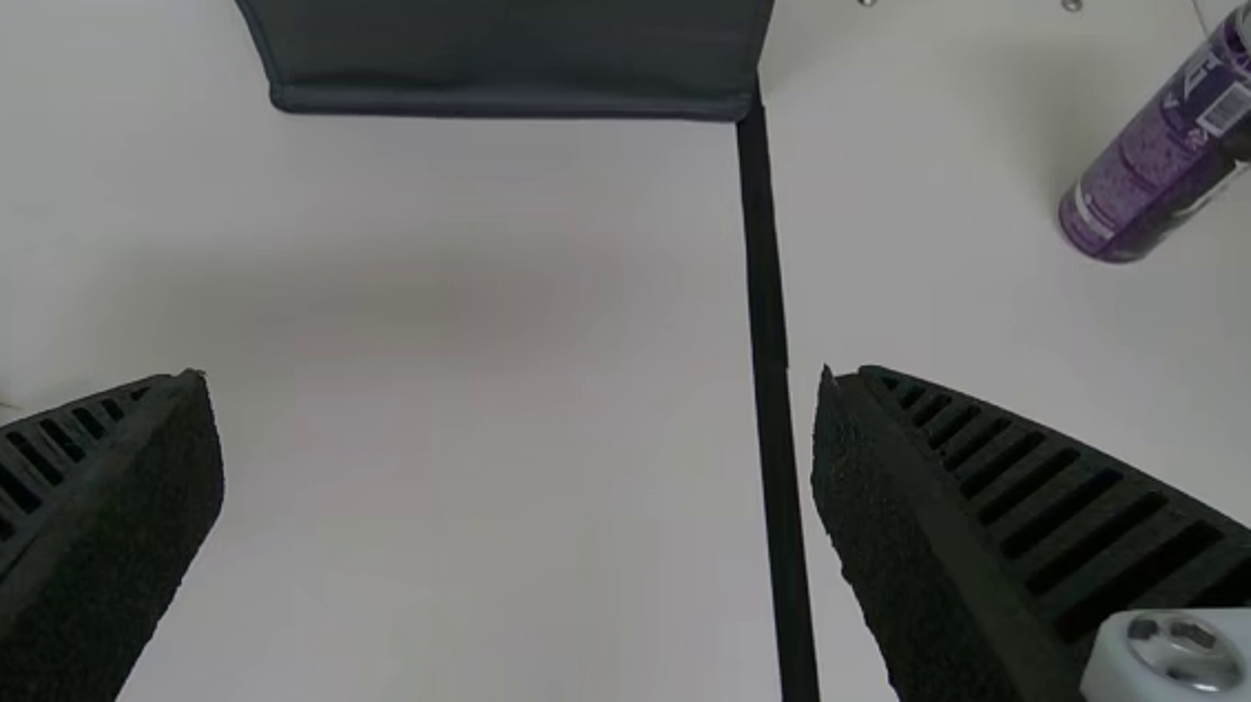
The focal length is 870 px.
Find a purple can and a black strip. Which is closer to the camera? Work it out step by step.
Purple can: at (1214, 118), depth: about 39.7 cm
Black strip: at (758, 195), depth: about 52.0 cm
Comparison: 39.7 < 52.0
Closer to the camera: purple can
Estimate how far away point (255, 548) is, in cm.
42.9
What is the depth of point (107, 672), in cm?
8.6
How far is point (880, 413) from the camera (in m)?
0.101
